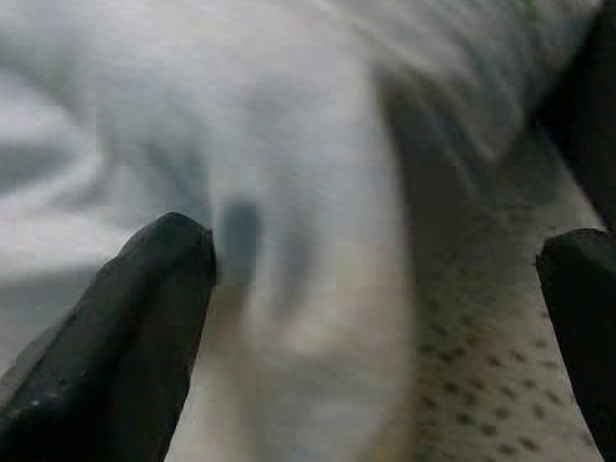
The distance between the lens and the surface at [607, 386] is 7.6 centimetres.
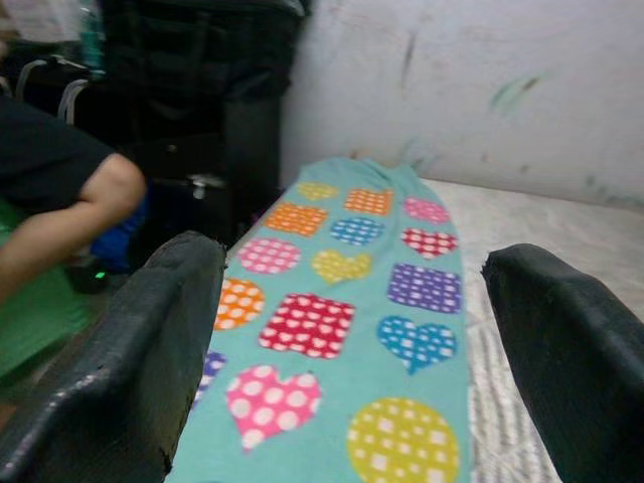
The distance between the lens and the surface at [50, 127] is 82.3 centimetres.
